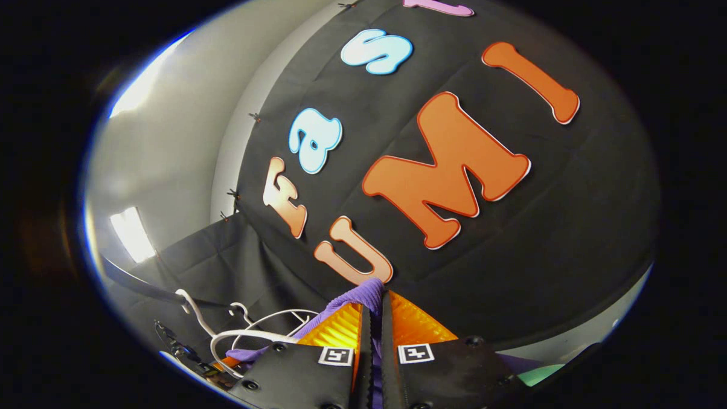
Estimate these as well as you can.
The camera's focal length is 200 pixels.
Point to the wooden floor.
can't see any wooden floor
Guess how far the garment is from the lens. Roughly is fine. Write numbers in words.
one hundred twenty-two millimetres
